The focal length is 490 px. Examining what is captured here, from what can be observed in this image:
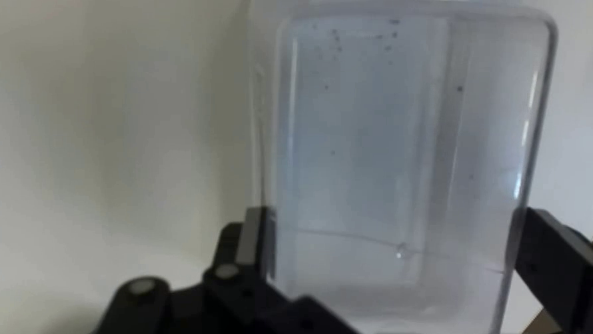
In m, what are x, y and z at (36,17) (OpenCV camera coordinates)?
(-0.105, -0.061, 0.200)

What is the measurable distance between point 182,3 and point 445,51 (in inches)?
4.23

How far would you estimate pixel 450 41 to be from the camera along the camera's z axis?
0.196 meters

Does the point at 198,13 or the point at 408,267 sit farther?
the point at 408,267

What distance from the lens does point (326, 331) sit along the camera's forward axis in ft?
0.296

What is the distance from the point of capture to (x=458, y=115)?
205 millimetres

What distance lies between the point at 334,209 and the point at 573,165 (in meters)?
0.112

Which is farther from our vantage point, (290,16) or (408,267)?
(408,267)

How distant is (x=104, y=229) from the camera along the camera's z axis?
236mm

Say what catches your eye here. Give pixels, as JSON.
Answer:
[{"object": "clear cover", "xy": [391, 153]}]

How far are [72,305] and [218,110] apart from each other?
13.2cm

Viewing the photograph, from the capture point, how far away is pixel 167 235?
0.237 meters

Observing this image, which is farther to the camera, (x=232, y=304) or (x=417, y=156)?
(x=417, y=156)

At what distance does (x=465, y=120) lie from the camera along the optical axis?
206 mm

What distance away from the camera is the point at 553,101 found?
0.696 ft

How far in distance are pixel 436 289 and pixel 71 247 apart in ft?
0.577

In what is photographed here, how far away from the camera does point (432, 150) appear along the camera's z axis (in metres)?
0.210

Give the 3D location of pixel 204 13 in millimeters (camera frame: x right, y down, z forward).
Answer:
(-37, -62, 199)
